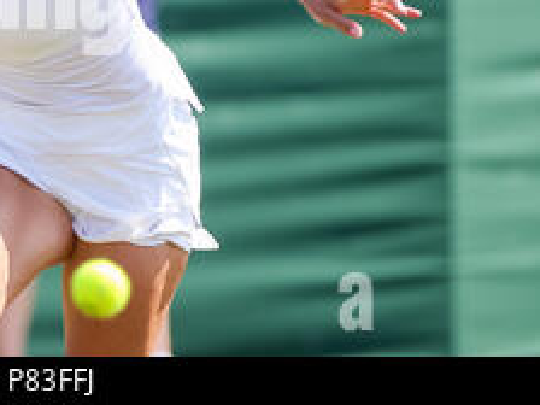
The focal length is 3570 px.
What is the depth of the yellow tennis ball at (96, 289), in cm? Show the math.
Edges: (69, 289), (131, 289)
Real size ~ 11.4 cm
Apparent size = 131 - 69 = 62 px
Distance from the camera = focal length * real size / apparent size = 3570 * 11.4 / 62 = 656.4 cm
